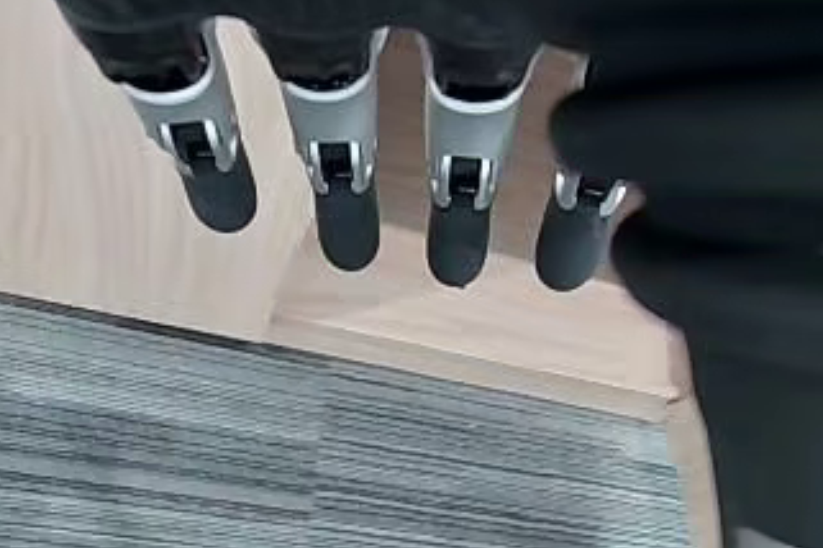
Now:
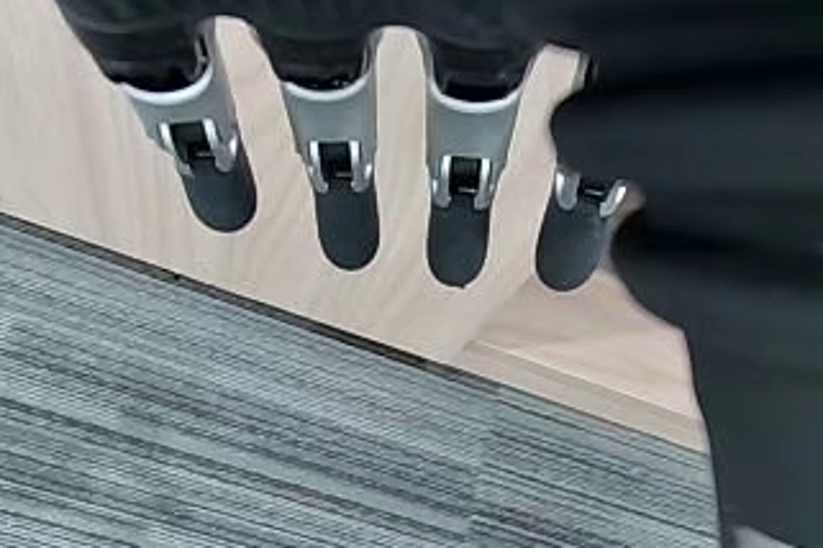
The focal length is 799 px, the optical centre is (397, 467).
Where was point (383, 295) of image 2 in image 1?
[166, 278]
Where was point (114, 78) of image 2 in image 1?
on the gripper
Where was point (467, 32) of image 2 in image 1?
on the gripper
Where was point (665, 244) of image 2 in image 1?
on the gripper
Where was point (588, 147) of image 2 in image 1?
on the gripper
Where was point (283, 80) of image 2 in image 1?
on the gripper
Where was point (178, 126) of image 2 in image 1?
on the gripper
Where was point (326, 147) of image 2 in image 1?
on the gripper
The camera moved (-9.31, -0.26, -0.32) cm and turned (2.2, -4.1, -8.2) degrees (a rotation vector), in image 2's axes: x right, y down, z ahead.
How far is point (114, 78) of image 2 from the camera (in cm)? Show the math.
Same point in image 1: it moves with the camera, so can't triangulate
Estimated depth ~ 12.0 cm
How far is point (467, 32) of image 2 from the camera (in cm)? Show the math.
Same point in image 1: it moves with the camera, so can't triangulate
Estimated depth ~ 7.3 cm
